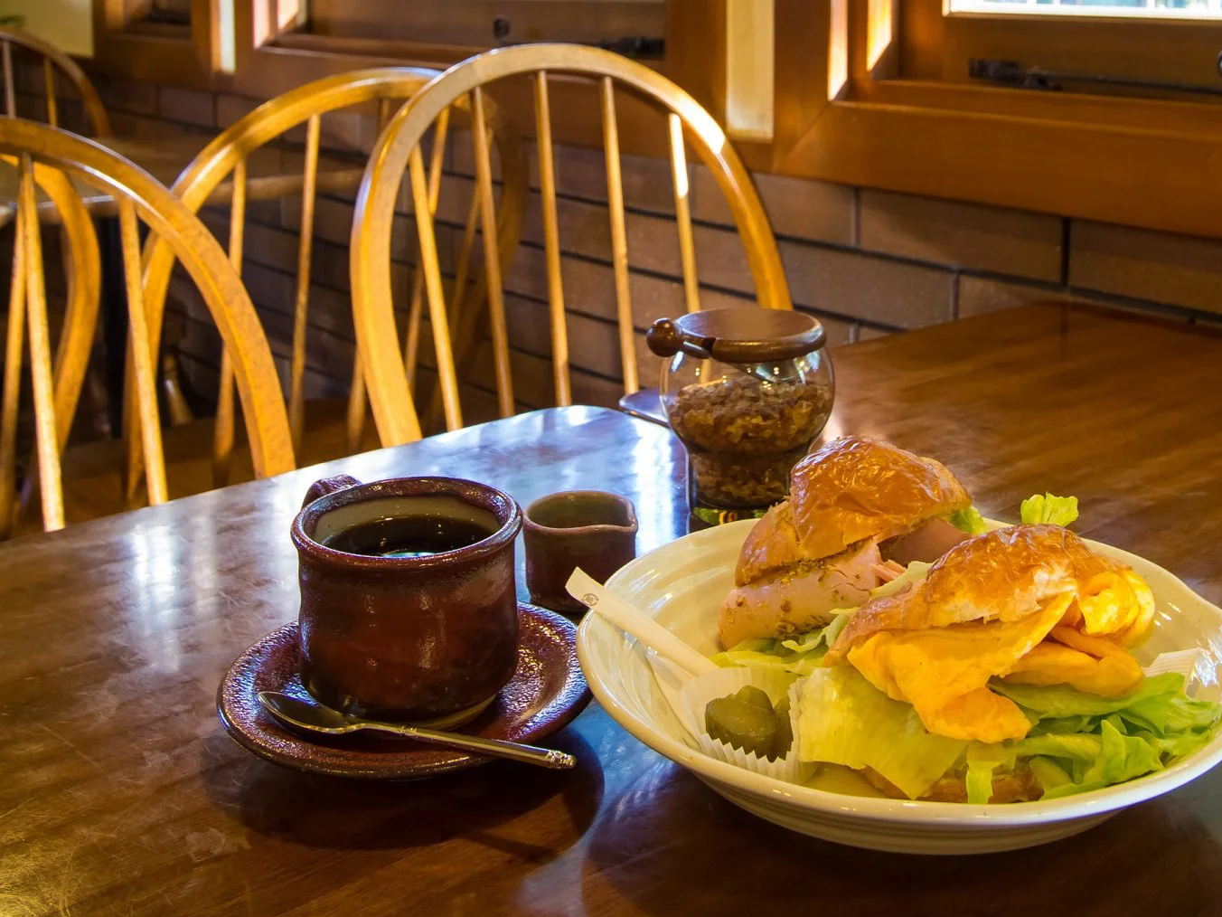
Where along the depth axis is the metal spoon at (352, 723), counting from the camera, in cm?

About 81.1 cm

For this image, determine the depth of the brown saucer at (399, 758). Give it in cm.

About 80.1 cm

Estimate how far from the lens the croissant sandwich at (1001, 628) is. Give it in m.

About 0.758 m

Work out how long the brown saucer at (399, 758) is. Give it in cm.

About 14.0 cm

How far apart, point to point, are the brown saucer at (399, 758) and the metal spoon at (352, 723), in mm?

About 24 mm

